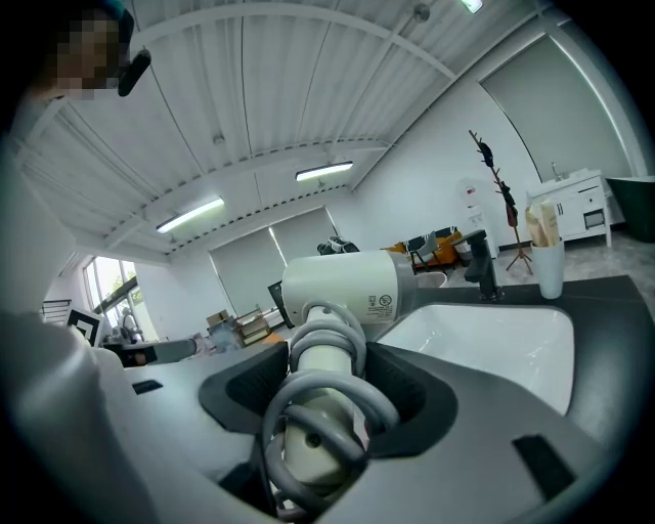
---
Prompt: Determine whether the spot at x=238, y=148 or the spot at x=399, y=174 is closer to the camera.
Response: The spot at x=238, y=148

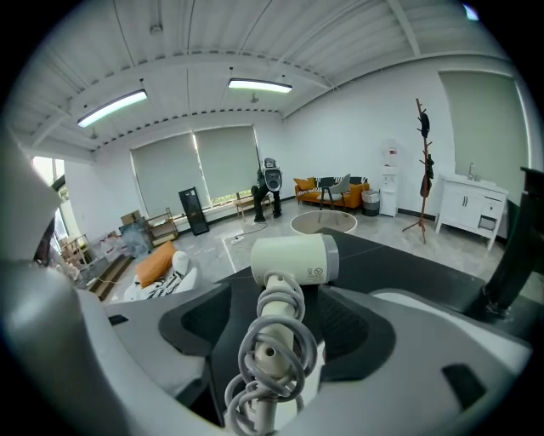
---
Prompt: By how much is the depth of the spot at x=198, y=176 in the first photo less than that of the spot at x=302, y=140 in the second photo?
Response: 1.7 meters

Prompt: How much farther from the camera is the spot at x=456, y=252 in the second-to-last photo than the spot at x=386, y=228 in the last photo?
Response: 0.6 meters

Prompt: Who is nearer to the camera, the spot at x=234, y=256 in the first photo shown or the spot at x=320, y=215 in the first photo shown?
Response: The spot at x=234, y=256 in the first photo shown

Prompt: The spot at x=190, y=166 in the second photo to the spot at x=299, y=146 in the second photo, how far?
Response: Approx. 3.2 meters

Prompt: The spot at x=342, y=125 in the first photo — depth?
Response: Approx. 1.9 meters

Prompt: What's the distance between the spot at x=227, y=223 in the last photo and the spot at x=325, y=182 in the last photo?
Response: Approx. 2.8 meters

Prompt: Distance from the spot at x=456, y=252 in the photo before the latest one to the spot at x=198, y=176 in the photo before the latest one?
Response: Approx. 4.3 meters

